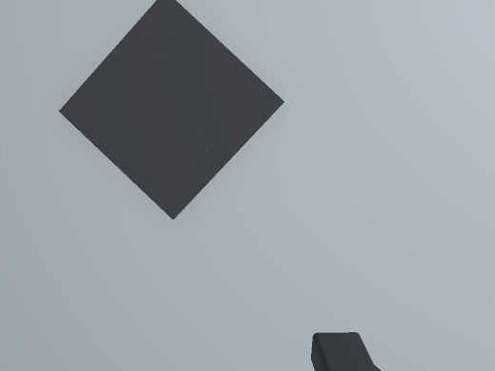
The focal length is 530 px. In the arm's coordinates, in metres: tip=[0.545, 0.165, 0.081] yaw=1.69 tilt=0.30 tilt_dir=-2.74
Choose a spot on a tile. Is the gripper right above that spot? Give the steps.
Tile: at (171, 105)
Spot straight below the gripper: (203, 234)
Offset right in the picture ≈ -0.014 m
Offset up in the picture ≈ 0.064 m
Picture right, in the arm's axes = (cos(yaw), sin(yaw)) = (cos(1.69), sin(1.69)) = (-0.119, 0.993)
Picture up, in the arm's axes = (-sin(yaw), cos(yaw)) = (-0.993, -0.119)
Move = offset right · picture right + offset up · picture up = -0.014 · (-0.119, 0.993) + 0.064 · (-0.993, -0.119) = (-0.062, -0.022) m
Goal = tip + move = (0.545, 0.165) + (-0.062, -0.022) = (0.483, 0.143) m
Length of the move = √((-0.062)² + (-0.022)²) = 0.066 m
Lined up (within 0.02 m)? 0.066 ≥ 0.02, so no
